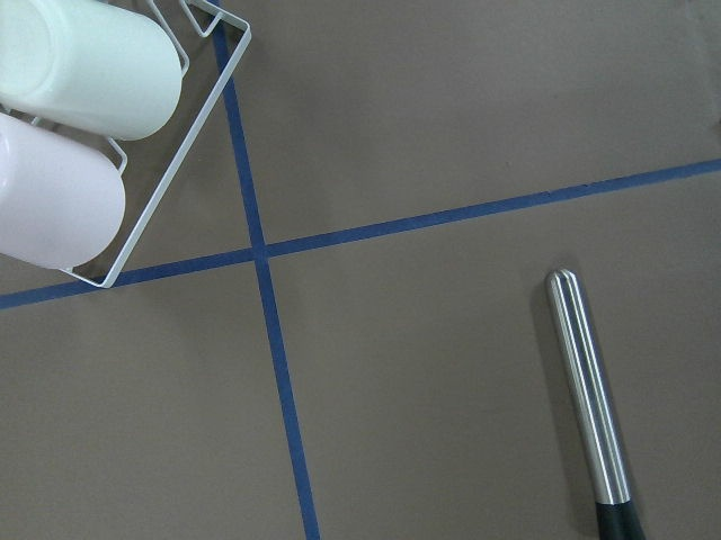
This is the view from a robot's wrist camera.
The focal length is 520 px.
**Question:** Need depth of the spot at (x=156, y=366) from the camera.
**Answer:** 38.3 centimetres

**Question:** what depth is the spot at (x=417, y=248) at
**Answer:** 41.0 centimetres

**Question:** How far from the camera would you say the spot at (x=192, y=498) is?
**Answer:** 37.5 centimetres

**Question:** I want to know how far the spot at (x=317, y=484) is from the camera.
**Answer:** 38.3 centimetres

